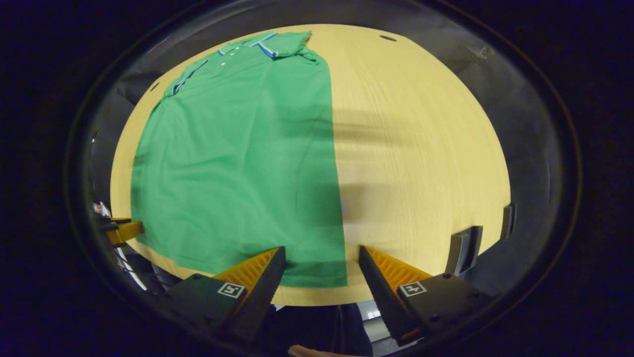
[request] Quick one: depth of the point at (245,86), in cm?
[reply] 15.5 centimeters
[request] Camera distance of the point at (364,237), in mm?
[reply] 131 millimeters
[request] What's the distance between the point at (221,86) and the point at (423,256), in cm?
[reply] 35.8 centimeters
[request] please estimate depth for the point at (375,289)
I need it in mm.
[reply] 84 millimeters
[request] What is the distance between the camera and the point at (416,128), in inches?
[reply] 5.8 inches
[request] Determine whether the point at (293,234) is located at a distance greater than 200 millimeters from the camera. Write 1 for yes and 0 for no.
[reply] 0
